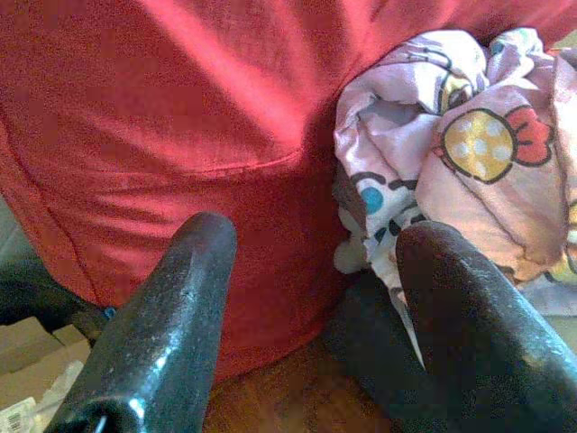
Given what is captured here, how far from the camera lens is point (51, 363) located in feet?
1.50

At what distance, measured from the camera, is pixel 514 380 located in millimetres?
56

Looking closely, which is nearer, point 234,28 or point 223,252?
point 223,252

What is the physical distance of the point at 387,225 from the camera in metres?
0.36

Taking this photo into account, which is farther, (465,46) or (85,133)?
(465,46)

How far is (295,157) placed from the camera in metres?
0.37

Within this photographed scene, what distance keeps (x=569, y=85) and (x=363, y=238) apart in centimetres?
23.1

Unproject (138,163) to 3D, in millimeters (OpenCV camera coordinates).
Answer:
(-107, -37, 258)

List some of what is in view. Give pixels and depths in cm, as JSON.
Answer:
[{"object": "pink cartoon-print blanket", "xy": [470, 163], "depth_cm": 31.8}]

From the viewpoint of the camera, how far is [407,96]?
0.36 metres

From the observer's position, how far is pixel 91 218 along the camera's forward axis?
28.6 centimetres

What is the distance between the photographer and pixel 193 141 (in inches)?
10.34

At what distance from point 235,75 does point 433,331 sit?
0.20 metres

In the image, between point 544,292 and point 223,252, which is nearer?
point 223,252

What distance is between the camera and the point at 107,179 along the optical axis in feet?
0.85

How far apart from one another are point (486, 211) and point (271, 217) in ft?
0.72

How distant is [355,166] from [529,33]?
36.7 cm

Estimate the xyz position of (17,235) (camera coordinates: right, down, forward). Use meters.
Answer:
(-0.309, 0.023, 0.413)
